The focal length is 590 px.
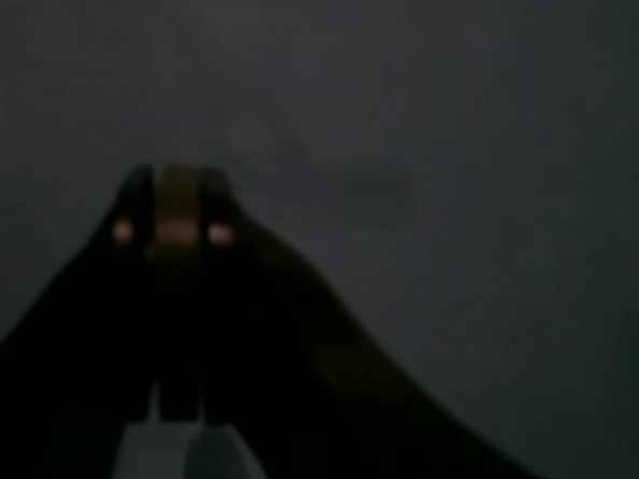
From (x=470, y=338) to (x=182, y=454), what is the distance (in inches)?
3.57

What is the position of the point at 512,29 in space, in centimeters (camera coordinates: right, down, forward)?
(6.3, -7.1, 21.9)

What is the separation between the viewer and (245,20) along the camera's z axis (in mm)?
204

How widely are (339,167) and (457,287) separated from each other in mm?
51

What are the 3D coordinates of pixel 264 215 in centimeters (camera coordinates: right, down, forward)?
(-1.8, -0.7, 18.6)

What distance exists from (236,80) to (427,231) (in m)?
0.079

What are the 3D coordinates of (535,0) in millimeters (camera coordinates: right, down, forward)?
(71, -82, 224)

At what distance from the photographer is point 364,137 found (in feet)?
0.653

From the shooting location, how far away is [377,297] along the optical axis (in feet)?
0.607

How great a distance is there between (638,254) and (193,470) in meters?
0.149

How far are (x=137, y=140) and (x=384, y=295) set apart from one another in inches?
3.61

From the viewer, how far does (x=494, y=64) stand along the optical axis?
0.214 meters

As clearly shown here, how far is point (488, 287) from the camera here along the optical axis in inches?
7.57

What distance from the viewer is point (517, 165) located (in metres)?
0.205

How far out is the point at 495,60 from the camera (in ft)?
0.705

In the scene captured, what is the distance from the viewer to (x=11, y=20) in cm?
19.0

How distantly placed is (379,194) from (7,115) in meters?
0.125

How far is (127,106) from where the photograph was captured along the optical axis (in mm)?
188
